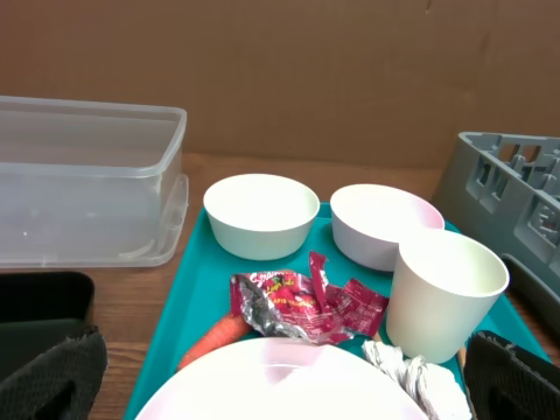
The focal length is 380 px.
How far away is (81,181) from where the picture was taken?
11.78 inches

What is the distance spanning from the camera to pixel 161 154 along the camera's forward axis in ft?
1.527

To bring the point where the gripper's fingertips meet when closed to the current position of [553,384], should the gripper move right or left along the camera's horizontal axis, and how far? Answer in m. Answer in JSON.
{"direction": "right", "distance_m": 0.048}

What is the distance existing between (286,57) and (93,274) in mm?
383

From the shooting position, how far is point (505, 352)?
0.259ft

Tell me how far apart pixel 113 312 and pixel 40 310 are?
53mm

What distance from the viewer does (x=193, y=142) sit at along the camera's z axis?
0.603 m

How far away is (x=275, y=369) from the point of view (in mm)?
268

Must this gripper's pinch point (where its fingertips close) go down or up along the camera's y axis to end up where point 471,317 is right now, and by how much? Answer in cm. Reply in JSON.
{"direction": "down", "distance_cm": 3.9}

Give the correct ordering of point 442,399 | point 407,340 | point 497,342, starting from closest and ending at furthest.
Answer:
point 497,342 < point 442,399 < point 407,340

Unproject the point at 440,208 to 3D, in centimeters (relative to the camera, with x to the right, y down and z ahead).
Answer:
(21.8, -0.2, 51.1)

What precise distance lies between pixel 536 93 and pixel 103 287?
2.149ft

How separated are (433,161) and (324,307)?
42.5 cm

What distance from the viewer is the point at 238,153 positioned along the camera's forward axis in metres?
0.614

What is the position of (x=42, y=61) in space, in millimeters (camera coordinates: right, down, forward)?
(-335, -210, 536)

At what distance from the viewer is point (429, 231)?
0.292 metres

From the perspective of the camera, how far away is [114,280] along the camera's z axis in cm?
34.6

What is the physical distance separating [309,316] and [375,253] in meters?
0.101

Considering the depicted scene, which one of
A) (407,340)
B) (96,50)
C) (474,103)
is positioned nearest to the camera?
(407,340)

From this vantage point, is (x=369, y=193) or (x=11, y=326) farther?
(x=369, y=193)

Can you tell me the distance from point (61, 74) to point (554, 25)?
710 millimetres

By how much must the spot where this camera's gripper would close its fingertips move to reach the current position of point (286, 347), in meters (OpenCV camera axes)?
(0.004, 0.063, 0.173)

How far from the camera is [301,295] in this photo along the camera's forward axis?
31.3cm

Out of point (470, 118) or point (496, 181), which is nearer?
point (496, 181)

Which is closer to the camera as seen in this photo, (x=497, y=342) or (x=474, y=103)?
(x=497, y=342)

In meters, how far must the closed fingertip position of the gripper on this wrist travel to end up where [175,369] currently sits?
0.198

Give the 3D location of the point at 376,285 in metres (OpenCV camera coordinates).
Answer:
(0.093, 0.073, 0.365)
